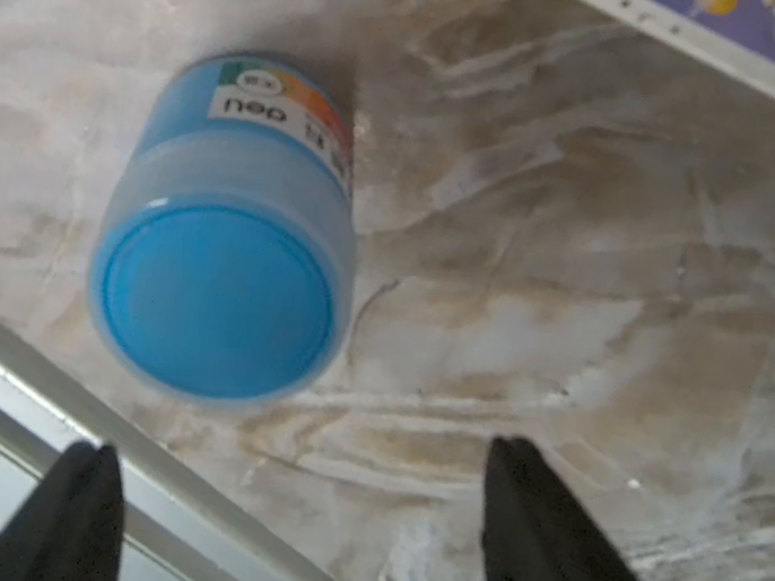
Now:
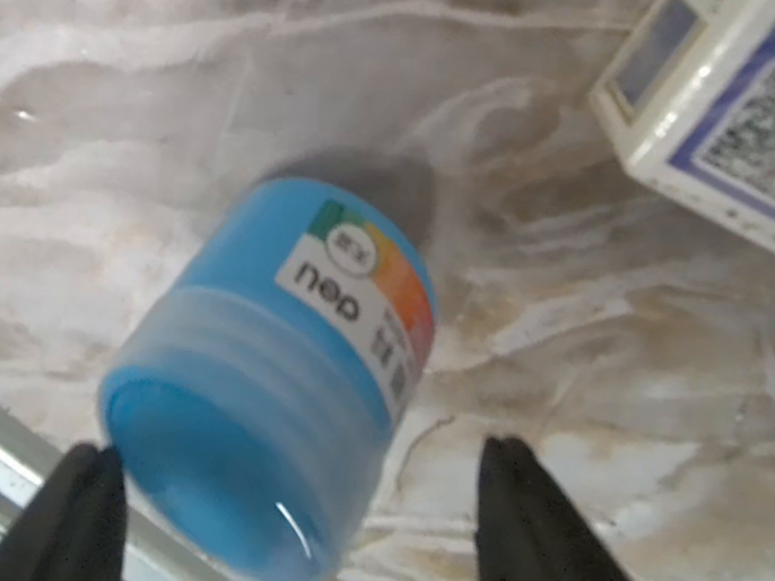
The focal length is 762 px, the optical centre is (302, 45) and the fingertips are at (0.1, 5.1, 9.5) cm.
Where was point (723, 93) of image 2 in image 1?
out of view
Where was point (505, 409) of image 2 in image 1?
[446, 271]
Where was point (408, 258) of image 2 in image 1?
[338, 110]
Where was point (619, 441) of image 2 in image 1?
[563, 301]
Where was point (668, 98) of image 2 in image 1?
out of view
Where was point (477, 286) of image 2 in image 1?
[408, 137]
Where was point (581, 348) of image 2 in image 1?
[516, 201]
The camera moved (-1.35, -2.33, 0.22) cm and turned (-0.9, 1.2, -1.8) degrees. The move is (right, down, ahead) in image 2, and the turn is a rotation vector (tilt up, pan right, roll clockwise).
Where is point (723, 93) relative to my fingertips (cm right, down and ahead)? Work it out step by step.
Same point in image 1: out of view, so can't triangulate
Depth ≈ 8.4 cm
Right of the camera = (x − centre x) × depth ÷ focal length = (723 − 302) × 8.4 ÷ 762 = 4.6 cm
Down from the camera = (y − centre y) × depth ÷ focal length = (93 − 45) × 8.4 ÷ 762 = 0.5 cm
From the fingertips = (right, down, depth) − fingertips = (4.6, 0.5, 8.4) − (0.1, 5.1, 9.5) = (4.5, -4.6, -1.1) cm
Between the fingers? no
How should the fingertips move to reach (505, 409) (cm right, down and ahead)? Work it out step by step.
Same point in image 1: (446, 271)
Lens distortion: small
Without the rotation = (446, 271) rotated by (0.9, -1.2, 1.8) degrees = (422, 261)
Shift in y = 261 − 409 = -148 px
Pixels from centre = 261 − 45 = 216 px
Depth = (focal length × move down − pixels from centre × move ahead) ÷ shift = (762 × (-2.33) − 216 × 0.22) ÷ (-148) = (-1775.46 − 47.52) ÷ (-148) = -1822.98 ÷ (-148) = 12.3 cm
Right of the camera ≈ 3.3 cm
Down from the camera ≈ 5.5 cm
From the fingertips = (right, down, depth) − fingertips = (3.3, 5.5, 12.3) − (0.1, 5.1, 9.5) = (3.2, 0.4, 2.8) cm
Between the fingers? no
